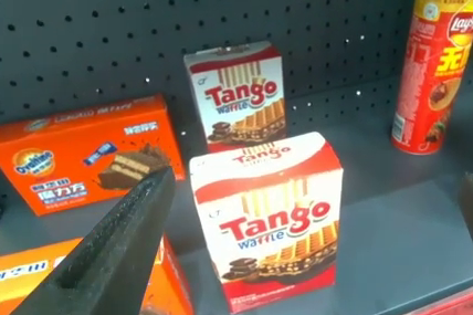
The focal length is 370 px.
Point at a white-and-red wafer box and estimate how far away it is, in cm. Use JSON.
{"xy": [266, 187], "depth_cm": 23.0}
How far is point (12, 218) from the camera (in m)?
0.432
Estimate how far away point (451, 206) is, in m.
0.406
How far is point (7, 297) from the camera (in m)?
0.223
